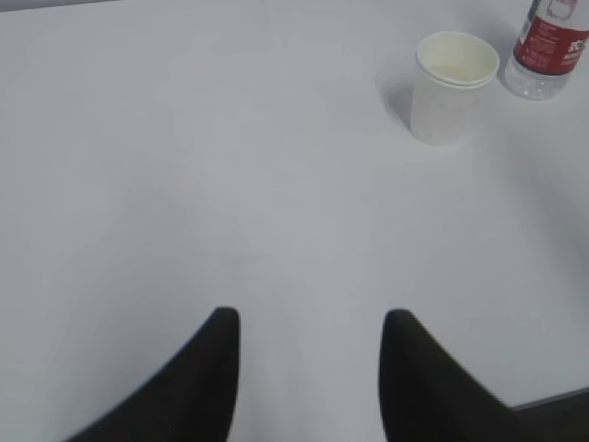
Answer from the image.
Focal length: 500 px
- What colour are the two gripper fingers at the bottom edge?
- The gripper fingers are black.
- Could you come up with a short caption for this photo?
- A robot gripper reaches over a nearly empty tabletop.
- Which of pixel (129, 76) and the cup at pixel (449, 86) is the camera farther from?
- pixel (129, 76)
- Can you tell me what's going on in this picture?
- Two gripper fingers point over a pale, mostly bare table, with a white cup and a clear bottle with a red label near the upper right corner.
